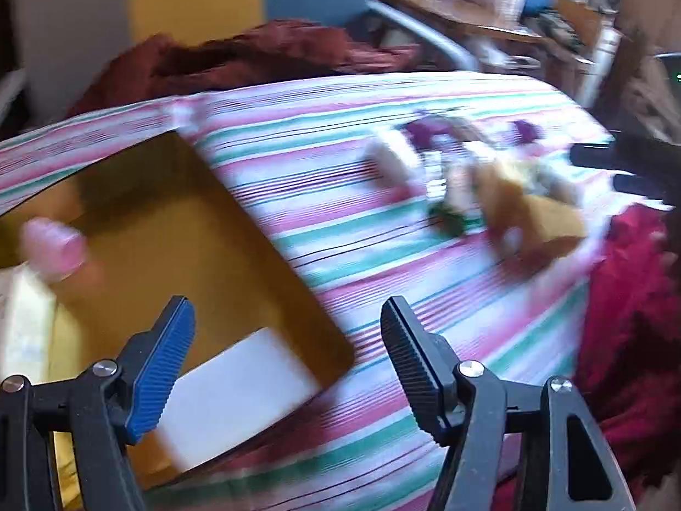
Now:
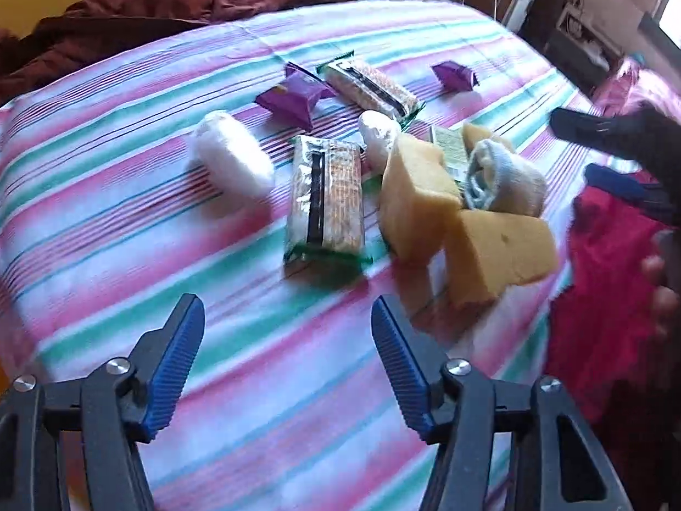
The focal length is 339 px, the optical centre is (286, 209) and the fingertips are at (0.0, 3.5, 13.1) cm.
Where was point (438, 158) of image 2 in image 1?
[514, 166]
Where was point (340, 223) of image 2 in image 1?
[459, 199]
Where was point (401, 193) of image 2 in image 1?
[490, 180]
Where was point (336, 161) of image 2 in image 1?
[456, 167]
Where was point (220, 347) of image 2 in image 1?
[387, 255]
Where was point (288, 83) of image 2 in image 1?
[420, 120]
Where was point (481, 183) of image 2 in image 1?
[540, 184]
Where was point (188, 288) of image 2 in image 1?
[367, 221]
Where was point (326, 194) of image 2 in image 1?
[451, 183]
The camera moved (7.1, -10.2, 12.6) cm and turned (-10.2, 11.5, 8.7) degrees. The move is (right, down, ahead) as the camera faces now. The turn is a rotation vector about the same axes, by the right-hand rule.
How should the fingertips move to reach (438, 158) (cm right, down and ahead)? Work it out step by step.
Match in image 1: (514, 166)
Lens distortion: too large to triangulate
Estimated depth ≈ 20.1 cm
Right of the camera ≈ 9.8 cm
Down from the camera ≈ -3.3 cm
Offset = (right, down, depth) − fingertips = (9.8, -3.3, 20.1) − (0.0, 3.5, 13.1) = (9.8, -6.8, 7.0) cm
Between the fingers? no
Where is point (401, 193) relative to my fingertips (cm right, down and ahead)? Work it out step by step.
Match in image 1: (490, 180)
Lens distortion: too large to triangulate
Estimated depth ≈ 19.4 cm
Right of the camera ≈ 6.9 cm
Down from the camera ≈ -1.0 cm
Offset = (right, down, depth) − fingertips = (6.9, -1.0, 19.4) − (0.0, 3.5, 13.1) = (6.9, -4.5, 6.3) cm
Between the fingers? no
